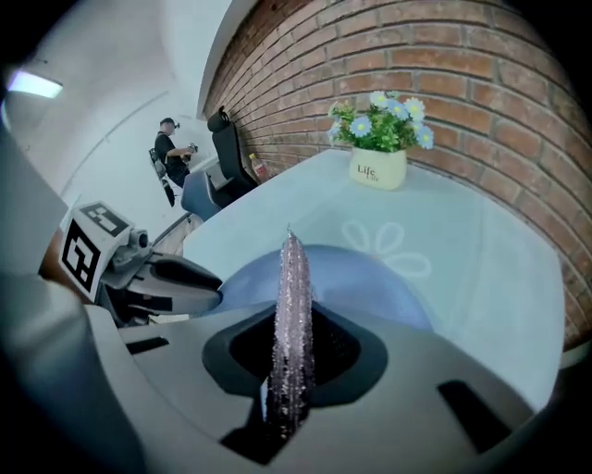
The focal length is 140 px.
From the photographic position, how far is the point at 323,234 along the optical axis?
21.9cm

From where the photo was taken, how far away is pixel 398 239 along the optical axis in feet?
0.577

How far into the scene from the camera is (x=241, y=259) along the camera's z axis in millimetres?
228

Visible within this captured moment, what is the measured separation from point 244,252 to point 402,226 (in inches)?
10.41

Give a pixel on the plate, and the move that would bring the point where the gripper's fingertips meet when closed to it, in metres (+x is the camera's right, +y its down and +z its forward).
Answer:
[379, 287], offset (0.094, 0.003, 0.026)

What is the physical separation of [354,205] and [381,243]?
0.304 ft

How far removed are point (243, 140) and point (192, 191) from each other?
2.195ft

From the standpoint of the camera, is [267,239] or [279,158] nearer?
[267,239]

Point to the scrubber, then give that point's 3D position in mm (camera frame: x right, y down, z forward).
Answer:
(294,305), at (-2, 37, 69)

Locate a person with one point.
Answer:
(170, 153)

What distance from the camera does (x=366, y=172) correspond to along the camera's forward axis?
248mm

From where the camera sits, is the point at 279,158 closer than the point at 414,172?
No

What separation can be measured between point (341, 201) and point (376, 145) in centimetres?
12.1

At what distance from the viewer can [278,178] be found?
410 millimetres

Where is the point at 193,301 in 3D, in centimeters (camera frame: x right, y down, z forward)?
(-10.7, 6.9, 11.7)

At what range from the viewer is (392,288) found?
0.126 metres

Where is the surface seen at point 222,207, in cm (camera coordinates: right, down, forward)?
(-47.0, -16.6, 81.0)

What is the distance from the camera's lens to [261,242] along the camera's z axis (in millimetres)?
245

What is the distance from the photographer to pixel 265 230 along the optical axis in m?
0.263

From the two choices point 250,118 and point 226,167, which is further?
point 226,167
